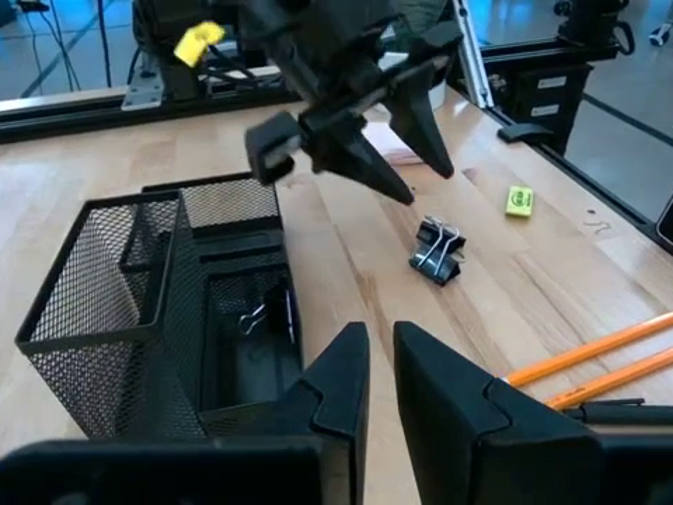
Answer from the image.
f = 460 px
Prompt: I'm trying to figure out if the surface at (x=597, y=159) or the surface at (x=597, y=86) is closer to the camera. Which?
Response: the surface at (x=597, y=159)

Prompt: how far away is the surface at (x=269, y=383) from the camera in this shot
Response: approx. 10.5 inches

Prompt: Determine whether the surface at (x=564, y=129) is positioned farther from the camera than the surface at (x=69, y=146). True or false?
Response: true

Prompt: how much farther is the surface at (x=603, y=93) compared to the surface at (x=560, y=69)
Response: approx. 73.0 inches

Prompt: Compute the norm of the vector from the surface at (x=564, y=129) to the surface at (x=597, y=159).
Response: approx. 57.7 inches

